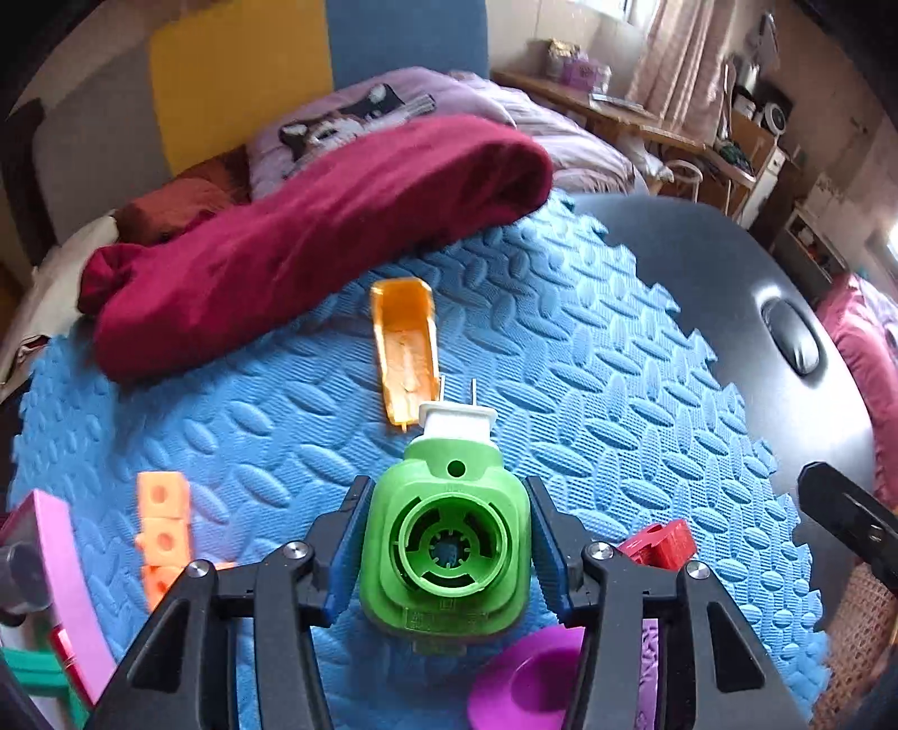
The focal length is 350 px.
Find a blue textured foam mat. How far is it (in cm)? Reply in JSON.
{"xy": [590, 359], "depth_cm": 17.7}
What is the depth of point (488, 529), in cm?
8.9
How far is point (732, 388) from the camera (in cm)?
18.1
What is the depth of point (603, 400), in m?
0.17
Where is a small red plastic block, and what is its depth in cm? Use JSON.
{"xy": [663, 542], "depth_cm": 9.8}
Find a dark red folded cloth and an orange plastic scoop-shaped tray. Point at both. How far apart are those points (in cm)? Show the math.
Dark red folded cloth: pixel (315, 236), depth ~ 15.8 cm
Orange plastic scoop-shaped tray: pixel (404, 348), depth ~ 15.7 cm
Offset in the image plane ~ 7.9 cm
Depth offset = 15.8 - 15.7 = 0.1 cm
Straight-line distance = sqrt(offset in the image plane**2 + depth offset**2) = sqrt(7.9**2 + 0.1**2) = 7.9 cm
